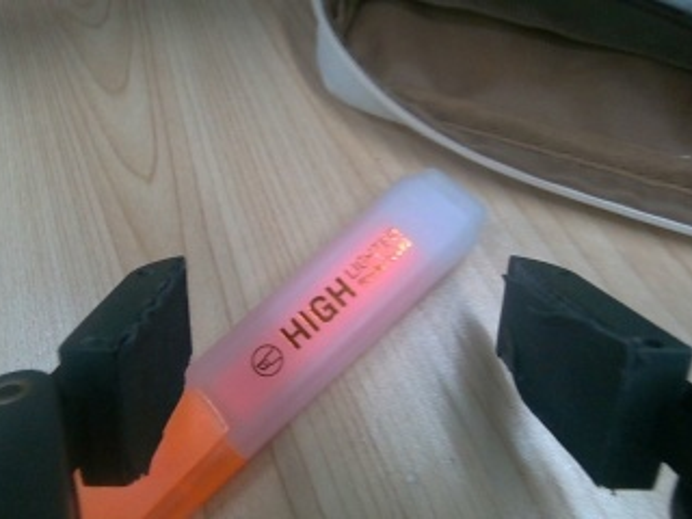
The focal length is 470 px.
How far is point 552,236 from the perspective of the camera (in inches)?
5.09

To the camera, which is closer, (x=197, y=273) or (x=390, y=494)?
(x=390, y=494)

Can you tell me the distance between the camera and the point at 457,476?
106mm

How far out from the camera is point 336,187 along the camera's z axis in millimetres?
137

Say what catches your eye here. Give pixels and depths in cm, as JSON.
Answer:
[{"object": "orange highlighter", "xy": [334, 308], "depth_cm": 10.9}]

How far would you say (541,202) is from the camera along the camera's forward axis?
0.134 meters

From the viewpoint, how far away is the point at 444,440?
4.31 inches

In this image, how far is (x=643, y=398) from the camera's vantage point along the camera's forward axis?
67 mm

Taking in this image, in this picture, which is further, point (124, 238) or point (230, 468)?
point (124, 238)

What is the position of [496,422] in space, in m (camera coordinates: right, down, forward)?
(0.034, 0.037, 0.111)

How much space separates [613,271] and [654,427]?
0.065m

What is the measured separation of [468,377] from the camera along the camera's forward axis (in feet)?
0.377

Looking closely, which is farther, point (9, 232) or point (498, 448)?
point (9, 232)

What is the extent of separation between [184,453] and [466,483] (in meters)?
0.061

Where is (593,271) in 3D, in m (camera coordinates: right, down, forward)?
(0.063, 0.003, 0.125)

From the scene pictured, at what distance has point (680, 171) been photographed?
12.7 centimetres

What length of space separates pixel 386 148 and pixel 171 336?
0.292 ft

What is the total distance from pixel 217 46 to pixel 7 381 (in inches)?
5.39
